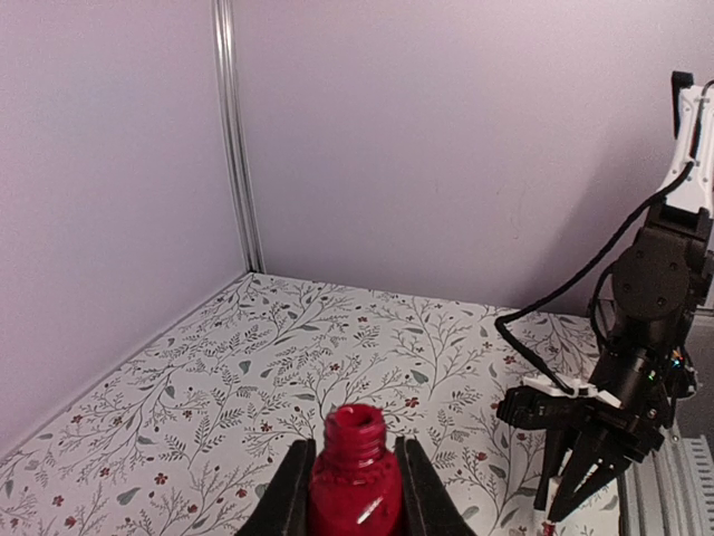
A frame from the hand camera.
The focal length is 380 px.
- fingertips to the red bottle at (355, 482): 3 centimeters
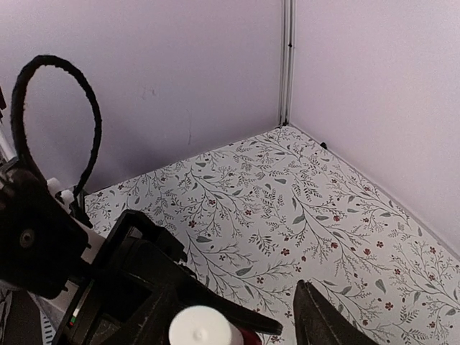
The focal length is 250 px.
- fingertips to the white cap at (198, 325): 5 centimeters
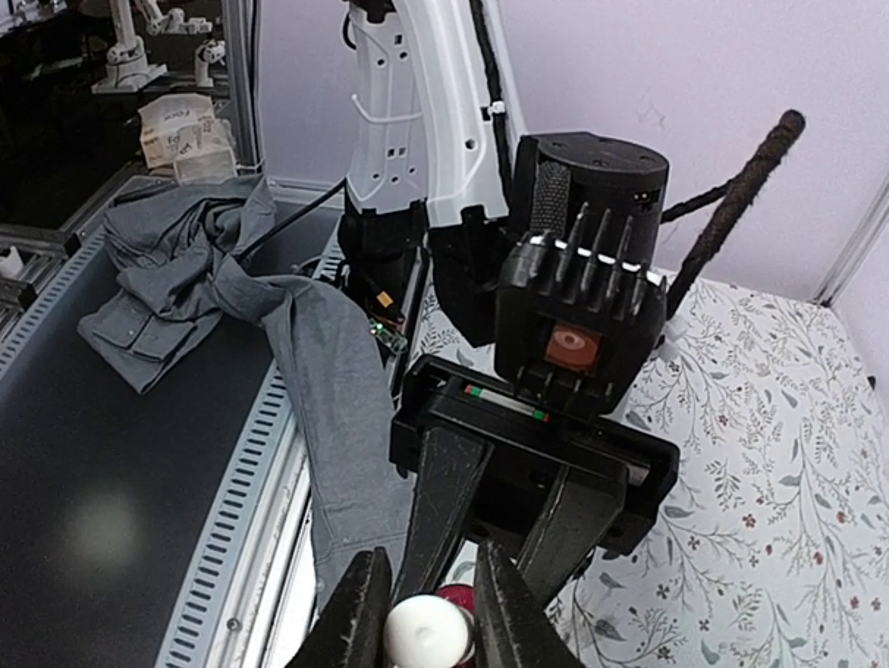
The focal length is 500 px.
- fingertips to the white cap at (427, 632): 3 centimeters
